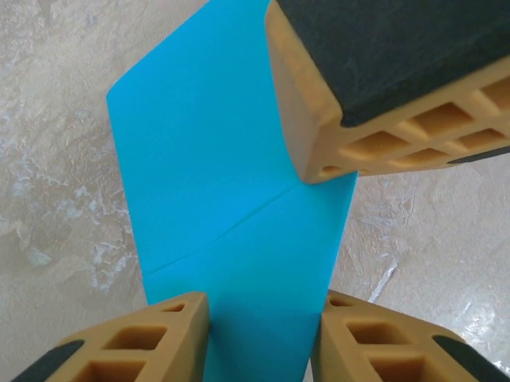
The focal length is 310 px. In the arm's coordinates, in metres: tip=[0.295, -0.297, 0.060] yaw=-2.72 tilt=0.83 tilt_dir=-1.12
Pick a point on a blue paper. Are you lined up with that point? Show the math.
Blue paper: at (229, 227)
Going straight down, the gripper lands at: (254, 302)
Gap right in the image: about -0.008 m
Gap up in the image: about 0.023 m
Image right, in the arm's axes = (cos(yaw), sin(yaw)) = (cos(-2.72), sin(-2.72)) = (-0.912, -0.409)
Image up, in the arm's axes = (-sin(yaw), cos(yaw)) = (0.409, -0.912)
Move = gap right * image right + gap up * image up = -0.008 * (-0.912, -0.409) + 0.023 * (0.409, -0.912) = (0.017, -0.018) m
Goal = tip + move = (0.295, -0.297) + (0.017, -0.018) = (0.312, -0.315) m
Distance to move = sqrt(0.017^2 + (-0.018)^2) = 0.025 m
Lined up (within 0.02 m)? 0.025 >= 0.02, so no
